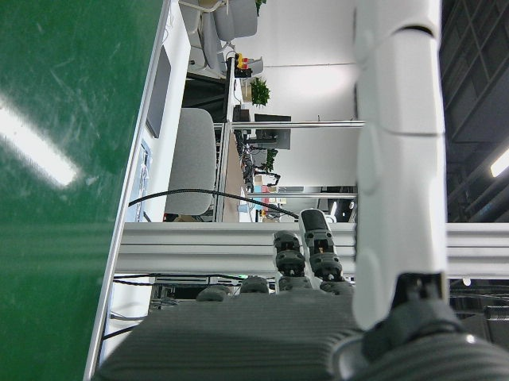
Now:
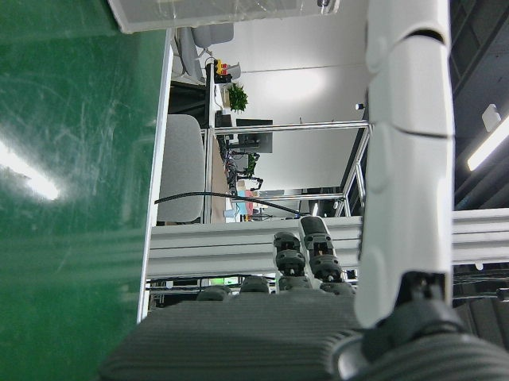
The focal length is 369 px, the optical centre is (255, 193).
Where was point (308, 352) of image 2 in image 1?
on the gripper
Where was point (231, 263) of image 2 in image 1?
[210, 263]
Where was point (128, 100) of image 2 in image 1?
[98, 98]
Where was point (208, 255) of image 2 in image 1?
[189, 253]
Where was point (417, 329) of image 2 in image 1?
on the gripper
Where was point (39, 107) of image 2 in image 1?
out of view
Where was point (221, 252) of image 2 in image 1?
[202, 251]
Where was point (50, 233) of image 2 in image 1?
out of view
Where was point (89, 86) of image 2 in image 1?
[44, 85]
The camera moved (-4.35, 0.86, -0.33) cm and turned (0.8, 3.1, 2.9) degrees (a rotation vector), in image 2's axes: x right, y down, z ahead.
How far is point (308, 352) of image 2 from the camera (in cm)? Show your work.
Match in image 1: it moves with the camera, so can't triangulate
Depth ≈ 7.3 cm
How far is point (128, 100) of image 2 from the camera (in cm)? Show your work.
Match in image 1: (98, 98)
Lens distortion: small
Corrected for the turn = (98, 98) rotated by (-0.8, -3.1, -2.9) degrees = (70, 110)
Disparity in x = 70 - 128 = -58 px
Pixels from centre = 70 - 255 = -185 px
Depth = (focal length × move right - pixels from centre × move ahead) / disparity = (369 × (-4.35) - (-185) × (-0.33)) / (-58) = (-1605.15 - 61.05) / (-58) = -1666.2 / (-58) = 28.7 cm
